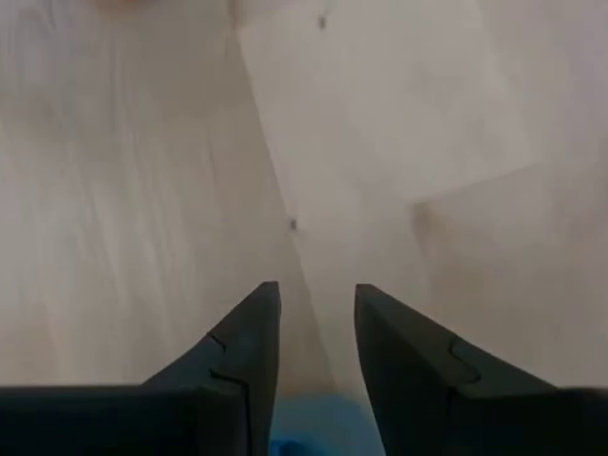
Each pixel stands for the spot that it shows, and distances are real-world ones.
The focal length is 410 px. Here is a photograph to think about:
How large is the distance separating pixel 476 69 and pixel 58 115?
0.649ft

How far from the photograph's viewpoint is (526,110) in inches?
5.92

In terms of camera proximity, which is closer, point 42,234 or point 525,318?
point 525,318

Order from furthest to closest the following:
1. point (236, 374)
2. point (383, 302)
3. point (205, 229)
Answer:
point (205, 229) > point (383, 302) > point (236, 374)

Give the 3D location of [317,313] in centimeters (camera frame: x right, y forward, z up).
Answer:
(0.5, 16.7, -3.5)

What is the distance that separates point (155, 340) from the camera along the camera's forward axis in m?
0.186

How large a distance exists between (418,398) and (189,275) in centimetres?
13.3

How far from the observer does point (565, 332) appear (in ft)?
0.475

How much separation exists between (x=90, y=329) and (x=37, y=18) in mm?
168

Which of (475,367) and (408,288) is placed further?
(408,288)

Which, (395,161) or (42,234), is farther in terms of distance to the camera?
(42,234)

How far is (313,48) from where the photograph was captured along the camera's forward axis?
0.171 metres

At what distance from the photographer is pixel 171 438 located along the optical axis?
35mm

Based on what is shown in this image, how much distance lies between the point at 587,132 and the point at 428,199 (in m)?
0.056

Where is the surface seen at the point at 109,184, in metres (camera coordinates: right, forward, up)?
(-0.095, 0.195, 0.021)

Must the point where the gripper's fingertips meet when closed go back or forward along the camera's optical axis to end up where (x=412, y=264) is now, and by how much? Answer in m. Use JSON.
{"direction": "forward", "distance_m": 0.049}

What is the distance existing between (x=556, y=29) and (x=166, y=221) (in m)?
0.171

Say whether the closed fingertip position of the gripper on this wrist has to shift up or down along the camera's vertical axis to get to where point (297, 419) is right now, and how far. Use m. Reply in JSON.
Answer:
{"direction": "down", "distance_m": 0.059}

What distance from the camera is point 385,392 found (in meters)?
0.084

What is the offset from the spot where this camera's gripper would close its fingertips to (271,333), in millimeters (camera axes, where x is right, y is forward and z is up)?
(-11, -28, -2)

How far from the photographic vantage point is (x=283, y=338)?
17.0 centimetres

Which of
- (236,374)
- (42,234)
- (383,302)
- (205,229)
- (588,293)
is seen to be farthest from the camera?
(42,234)

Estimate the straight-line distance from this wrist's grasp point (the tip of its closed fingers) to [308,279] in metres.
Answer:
0.059

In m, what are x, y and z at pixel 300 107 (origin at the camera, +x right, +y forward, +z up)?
(-0.002, 0.172, 0.051)

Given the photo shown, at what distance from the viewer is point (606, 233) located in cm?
14.3

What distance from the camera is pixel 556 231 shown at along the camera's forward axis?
0.146 meters

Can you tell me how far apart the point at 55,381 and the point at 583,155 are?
9.88 inches
